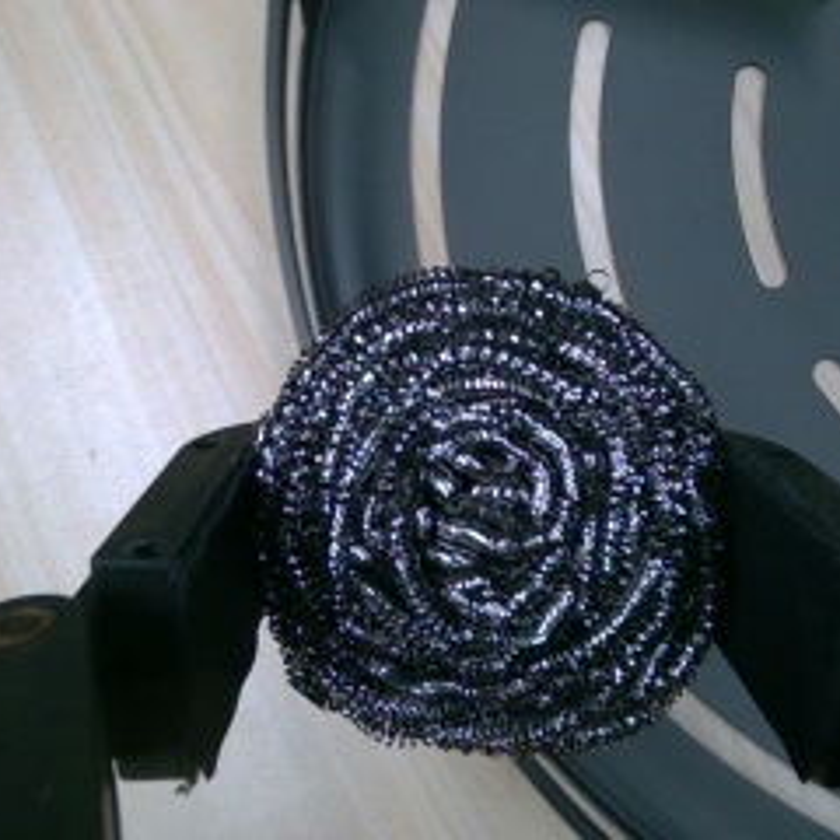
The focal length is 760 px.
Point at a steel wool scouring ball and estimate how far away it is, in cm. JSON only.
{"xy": [491, 460], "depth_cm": 7.1}
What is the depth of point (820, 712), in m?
0.07
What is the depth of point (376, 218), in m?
0.19
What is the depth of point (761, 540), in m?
0.07
